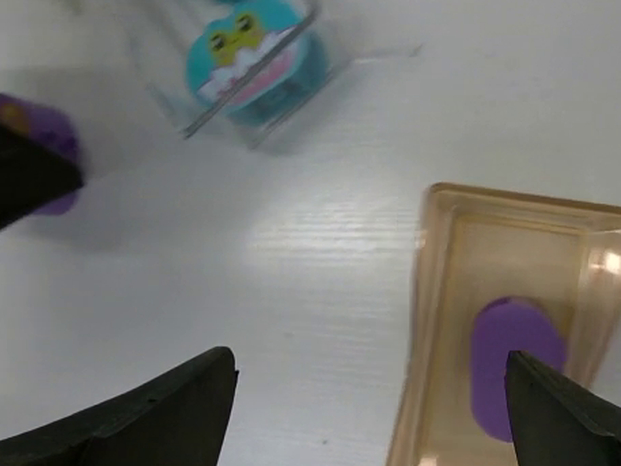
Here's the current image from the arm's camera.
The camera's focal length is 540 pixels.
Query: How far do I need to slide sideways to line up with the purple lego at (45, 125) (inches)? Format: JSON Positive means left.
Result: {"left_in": 7.1}
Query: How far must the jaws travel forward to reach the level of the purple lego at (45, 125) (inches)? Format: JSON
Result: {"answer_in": 6.7}
